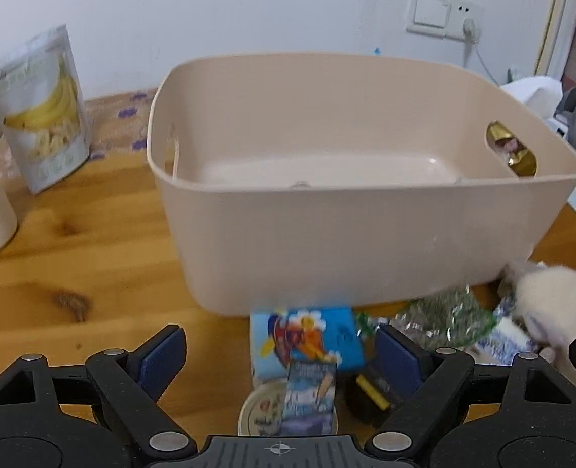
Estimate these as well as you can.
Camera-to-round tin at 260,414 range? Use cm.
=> 18.3 centimeters
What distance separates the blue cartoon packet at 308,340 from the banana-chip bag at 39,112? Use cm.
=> 33.6 centimeters
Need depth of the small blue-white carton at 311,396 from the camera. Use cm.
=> 16.8 centimeters
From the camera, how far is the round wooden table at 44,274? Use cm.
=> 26.5 centimeters
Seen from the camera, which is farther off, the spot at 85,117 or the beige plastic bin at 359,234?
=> The spot at 85,117
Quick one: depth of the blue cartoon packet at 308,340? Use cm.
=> 21.6 centimeters
